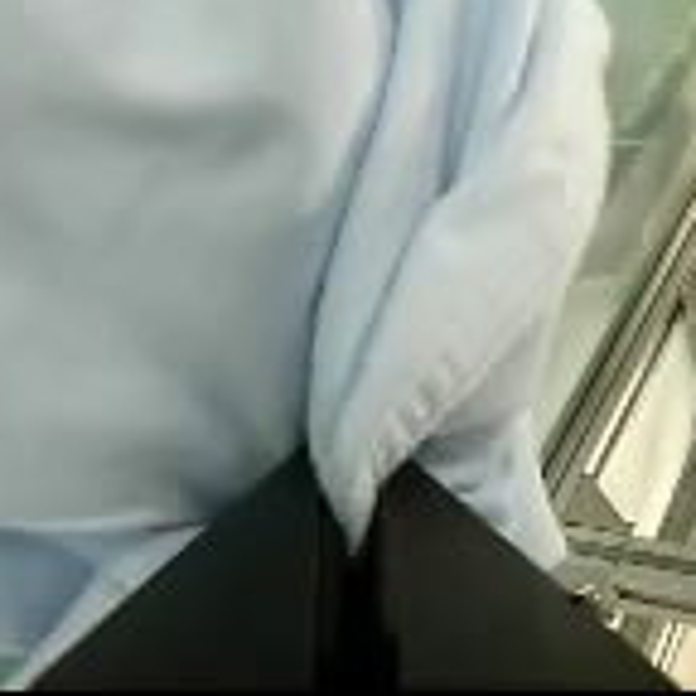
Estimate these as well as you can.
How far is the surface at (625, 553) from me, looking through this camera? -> 42.3 centimetres
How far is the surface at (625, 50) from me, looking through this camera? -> 50.7 centimetres
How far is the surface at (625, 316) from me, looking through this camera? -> 53.8 centimetres
